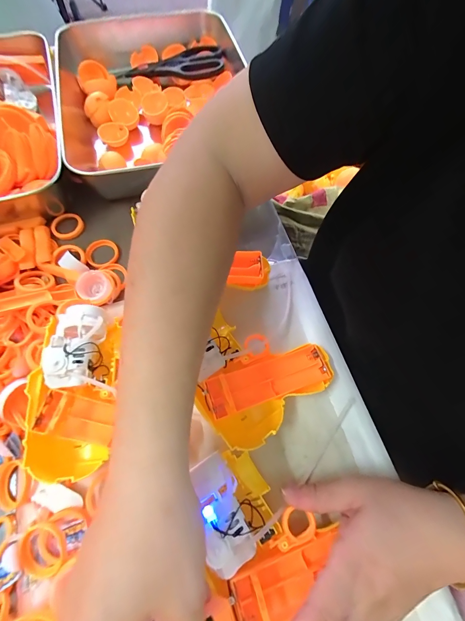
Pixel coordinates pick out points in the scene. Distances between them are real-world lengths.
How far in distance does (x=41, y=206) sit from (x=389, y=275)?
0.38 metres

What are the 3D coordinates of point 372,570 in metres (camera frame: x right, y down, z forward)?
(0.082, 0.153, 0.166)

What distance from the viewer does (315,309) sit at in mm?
290

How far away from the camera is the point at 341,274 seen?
0.29m

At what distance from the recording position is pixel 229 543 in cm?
18.7

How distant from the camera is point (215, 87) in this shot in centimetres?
42.5

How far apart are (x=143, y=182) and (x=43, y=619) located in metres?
0.39

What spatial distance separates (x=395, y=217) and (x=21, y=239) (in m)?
0.39

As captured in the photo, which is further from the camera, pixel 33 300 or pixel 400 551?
pixel 33 300

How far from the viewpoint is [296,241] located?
55.1cm

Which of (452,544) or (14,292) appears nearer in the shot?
(452,544)

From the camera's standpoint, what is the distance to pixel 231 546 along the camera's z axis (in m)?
0.19

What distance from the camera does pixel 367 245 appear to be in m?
0.28

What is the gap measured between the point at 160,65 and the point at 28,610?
0.63m

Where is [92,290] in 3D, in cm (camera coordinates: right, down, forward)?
(-14.1, -2.1, 28.5)

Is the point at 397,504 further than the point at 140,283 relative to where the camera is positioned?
Yes

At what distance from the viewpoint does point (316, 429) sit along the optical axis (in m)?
0.25

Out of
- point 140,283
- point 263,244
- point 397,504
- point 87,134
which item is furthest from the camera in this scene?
point 87,134

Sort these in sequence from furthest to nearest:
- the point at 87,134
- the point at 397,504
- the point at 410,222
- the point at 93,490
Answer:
the point at 87,134
the point at 410,222
the point at 93,490
the point at 397,504

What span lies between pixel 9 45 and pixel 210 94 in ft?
0.93

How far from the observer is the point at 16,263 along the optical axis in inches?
11.25

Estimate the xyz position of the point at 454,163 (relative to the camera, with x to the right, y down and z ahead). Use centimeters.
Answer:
(19.0, -12.6, 24.1)

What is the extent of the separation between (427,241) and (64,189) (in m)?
0.40
